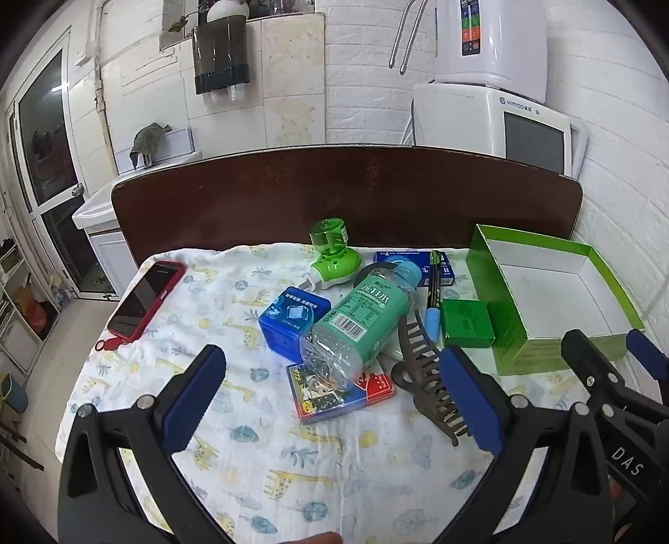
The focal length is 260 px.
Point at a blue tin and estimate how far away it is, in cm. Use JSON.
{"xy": [289, 320], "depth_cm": 23.0}
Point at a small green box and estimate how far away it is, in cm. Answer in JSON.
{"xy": [466, 322], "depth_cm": 25.9}
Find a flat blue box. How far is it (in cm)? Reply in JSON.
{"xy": [446, 273], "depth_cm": 32.8}
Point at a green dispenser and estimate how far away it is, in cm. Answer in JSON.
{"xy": [333, 255], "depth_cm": 32.2}
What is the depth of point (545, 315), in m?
0.28
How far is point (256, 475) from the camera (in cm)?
15.8
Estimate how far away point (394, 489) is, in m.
0.15
